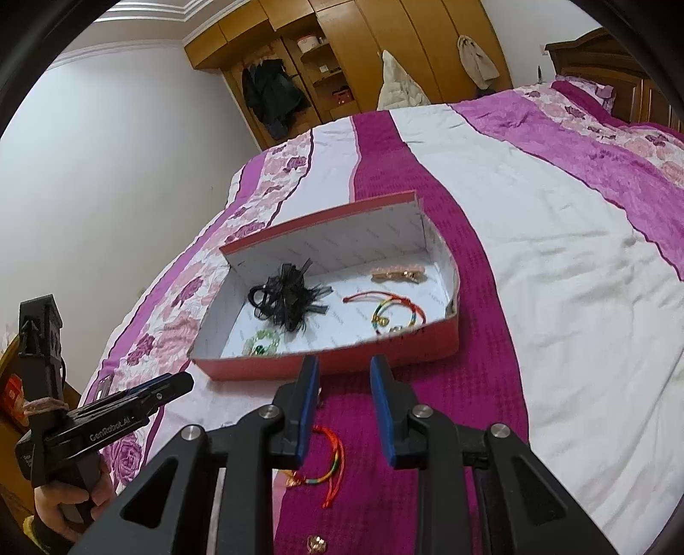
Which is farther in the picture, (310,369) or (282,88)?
(282,88)

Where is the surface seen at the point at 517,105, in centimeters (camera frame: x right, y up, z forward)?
(75.2, 82.4, 70.8)

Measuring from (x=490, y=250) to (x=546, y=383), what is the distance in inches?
6.59

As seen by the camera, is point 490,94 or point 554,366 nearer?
point 554,366

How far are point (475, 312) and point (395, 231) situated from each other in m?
0.137

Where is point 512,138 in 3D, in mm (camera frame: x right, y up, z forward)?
(510, 474, 555)

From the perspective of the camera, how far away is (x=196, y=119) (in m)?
1.821

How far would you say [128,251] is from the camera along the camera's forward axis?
1270 mm

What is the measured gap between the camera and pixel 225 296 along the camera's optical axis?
335 millimetres

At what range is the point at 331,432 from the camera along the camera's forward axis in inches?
7.16

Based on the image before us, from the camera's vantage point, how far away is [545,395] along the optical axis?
13.6 cm

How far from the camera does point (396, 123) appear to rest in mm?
919

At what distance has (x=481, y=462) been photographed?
0.197 feet

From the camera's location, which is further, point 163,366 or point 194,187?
point 194,187

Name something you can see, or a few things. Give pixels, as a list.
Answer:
- red cord bracelet (337, 463)

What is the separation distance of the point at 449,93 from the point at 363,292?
2.567 metres

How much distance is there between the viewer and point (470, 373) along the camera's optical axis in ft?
0.588

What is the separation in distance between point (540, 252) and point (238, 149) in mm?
3081
